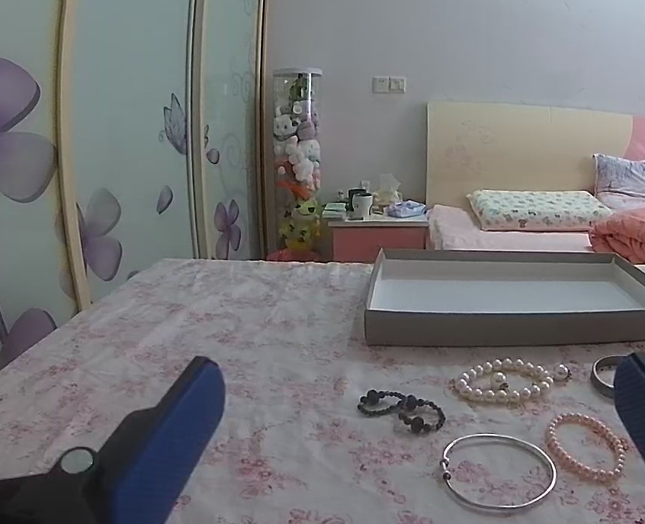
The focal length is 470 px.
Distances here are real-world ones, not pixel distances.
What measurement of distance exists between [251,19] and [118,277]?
62.50 inches

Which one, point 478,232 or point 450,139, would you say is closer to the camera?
point 478,232

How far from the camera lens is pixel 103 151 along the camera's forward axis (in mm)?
1108

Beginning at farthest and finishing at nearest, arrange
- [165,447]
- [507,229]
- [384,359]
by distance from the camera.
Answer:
[507,229]
[384,359]
[165,447]

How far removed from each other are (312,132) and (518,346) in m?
2.008

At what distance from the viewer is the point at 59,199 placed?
886 millimetres

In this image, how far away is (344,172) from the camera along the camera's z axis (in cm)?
249.9

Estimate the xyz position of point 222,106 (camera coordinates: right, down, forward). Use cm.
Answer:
(-44.8, -64.7, 190.0)

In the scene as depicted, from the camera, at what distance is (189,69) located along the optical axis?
1562 mm

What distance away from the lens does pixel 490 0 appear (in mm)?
2116

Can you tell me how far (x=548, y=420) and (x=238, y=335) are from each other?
29.4 cm

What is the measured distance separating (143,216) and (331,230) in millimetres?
1054

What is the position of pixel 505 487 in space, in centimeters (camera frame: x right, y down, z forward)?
(10.1, 13.6, 23.8)

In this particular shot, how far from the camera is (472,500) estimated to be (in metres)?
0.233

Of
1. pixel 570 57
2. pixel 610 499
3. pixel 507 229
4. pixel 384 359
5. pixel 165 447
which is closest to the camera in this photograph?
pixel 165 447

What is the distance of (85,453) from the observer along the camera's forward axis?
0.075m

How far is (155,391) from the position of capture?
35.7cm

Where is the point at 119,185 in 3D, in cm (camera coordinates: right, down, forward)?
(-57.2, -19.7, 120.3)

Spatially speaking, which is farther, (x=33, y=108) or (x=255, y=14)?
(x=255, y=14)

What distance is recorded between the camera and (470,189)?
2.341 meters

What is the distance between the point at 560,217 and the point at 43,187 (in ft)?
6.374

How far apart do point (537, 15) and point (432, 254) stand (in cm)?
222.9

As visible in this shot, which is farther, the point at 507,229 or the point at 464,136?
the point at 464,136
